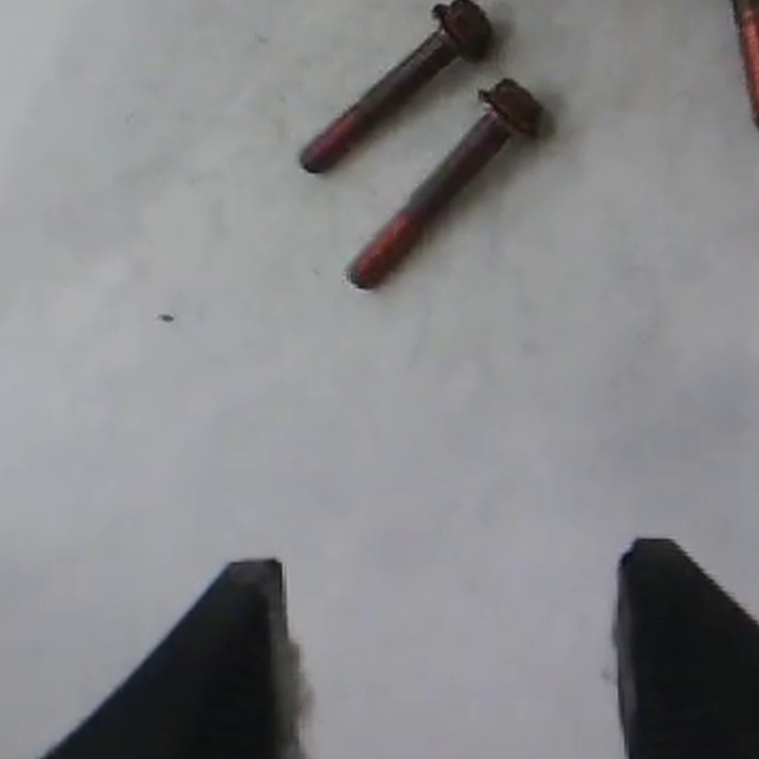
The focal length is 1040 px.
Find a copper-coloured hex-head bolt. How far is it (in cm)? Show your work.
Pixel: (462, 35)
Edge pixels: (320, 132), (485, 13)
Apparent size = √((485 - 320)² + (132 - 13)²) = 203 px
Physical size ≈ 6.3 cm
Depth = focal length × physical size / apparent size = 1040 × 6.3 / 203 = 32.3 cm
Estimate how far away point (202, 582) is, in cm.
31.8
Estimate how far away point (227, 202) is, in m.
0.36
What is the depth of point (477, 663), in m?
0.26
